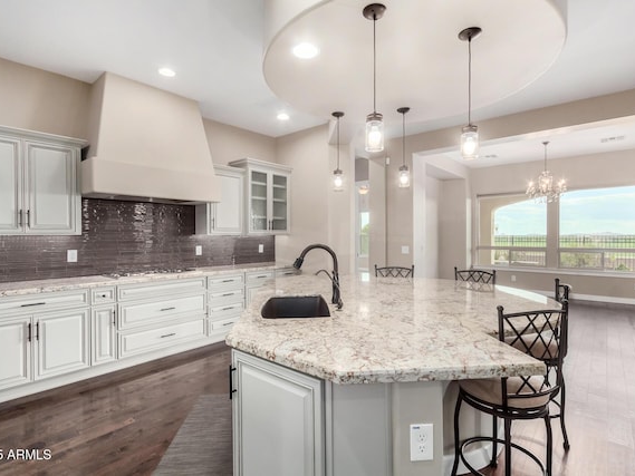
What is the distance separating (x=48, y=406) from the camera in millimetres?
2687

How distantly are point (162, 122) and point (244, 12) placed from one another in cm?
175

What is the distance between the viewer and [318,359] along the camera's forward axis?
118 centimetres

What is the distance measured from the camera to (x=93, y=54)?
2952 mm

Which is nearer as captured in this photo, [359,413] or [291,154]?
[359,413]

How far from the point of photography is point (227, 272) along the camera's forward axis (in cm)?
411

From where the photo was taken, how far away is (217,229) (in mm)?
4324

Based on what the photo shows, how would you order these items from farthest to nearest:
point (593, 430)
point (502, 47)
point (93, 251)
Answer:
point (93, 251)
point (593, 430)
point (502, 47)

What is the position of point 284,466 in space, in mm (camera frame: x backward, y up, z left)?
(-1299, -856, 123)

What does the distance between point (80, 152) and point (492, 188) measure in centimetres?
749

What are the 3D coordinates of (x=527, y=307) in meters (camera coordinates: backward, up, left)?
(-2.03, -0.41, -1.26)

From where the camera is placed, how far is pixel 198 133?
3956 millimetres

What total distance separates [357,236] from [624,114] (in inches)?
172

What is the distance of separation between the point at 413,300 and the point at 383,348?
102 centimetres

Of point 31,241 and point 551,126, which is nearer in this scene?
point 31,241

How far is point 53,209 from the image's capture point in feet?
10.3

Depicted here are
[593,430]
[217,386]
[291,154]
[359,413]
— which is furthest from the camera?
[291,154]

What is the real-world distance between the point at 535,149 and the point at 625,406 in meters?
4.88

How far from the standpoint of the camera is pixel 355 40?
1.82 metres

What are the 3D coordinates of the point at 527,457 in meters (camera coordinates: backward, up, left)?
(-2.02, -1.31, -1.25)

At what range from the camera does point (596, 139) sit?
212 inches

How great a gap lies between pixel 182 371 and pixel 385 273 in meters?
2.50
